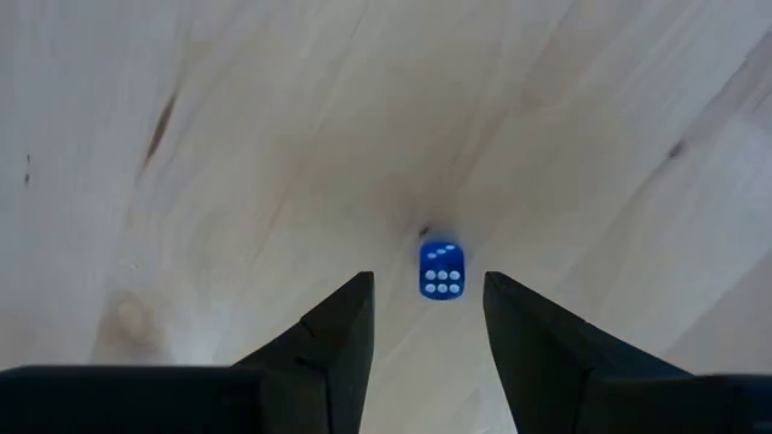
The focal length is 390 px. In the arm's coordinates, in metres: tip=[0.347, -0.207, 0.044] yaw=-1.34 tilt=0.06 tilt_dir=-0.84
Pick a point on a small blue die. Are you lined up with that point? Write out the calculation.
Small blue die: pixel (440, 263)
Going straight down, the gripper lands at: (419, 267)
Gap right in the picture ≈ 0.007 m
Gap up in the picture ≈ 0.002 m
Picture right, in the arm's axes = (cos(yaw), sin(yaw)) = (cos(-1.34), sin(-1.34)) = (0.229, -0.973)
Picture up, in the arm's axes = (-sin(yaw), cos(yaw)) = (0.973, 0.229)
Move = gap right * picture right + gap up * picture up = 0.007 * (0.229, -0.973) + 0.002 * (0.973, 0.229) = (0.004, -0.006) m
Target = tip + move = (0.347, -0.207) + (0.004, -0.006) = (0.351, -0.213) m
Distance to move = sqrt(0.004^2 + (-0.006)^2) = 0.007 m
Lined up (within 0.02 m)? 0.007 < 0.02, so yes
